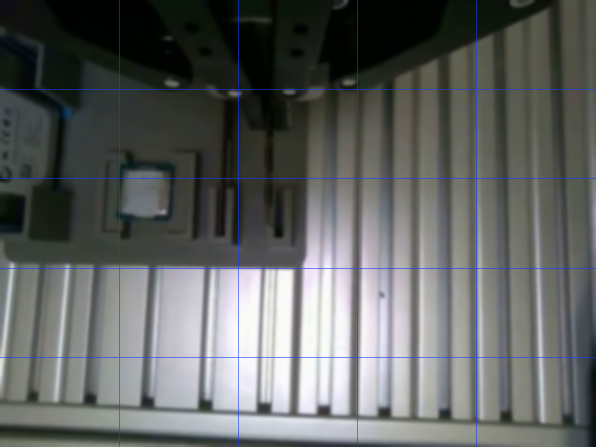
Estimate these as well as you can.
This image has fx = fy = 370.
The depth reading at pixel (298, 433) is 23.9 centimetres.
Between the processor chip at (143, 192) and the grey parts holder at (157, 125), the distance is 5.0 centimetres.
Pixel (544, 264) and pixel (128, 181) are 28.2 centimetres apart.
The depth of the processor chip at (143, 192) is 23.6 centimetres.
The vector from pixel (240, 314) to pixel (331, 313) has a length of 6.1 centimetres.
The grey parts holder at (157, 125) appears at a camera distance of 25.2 centimetres.
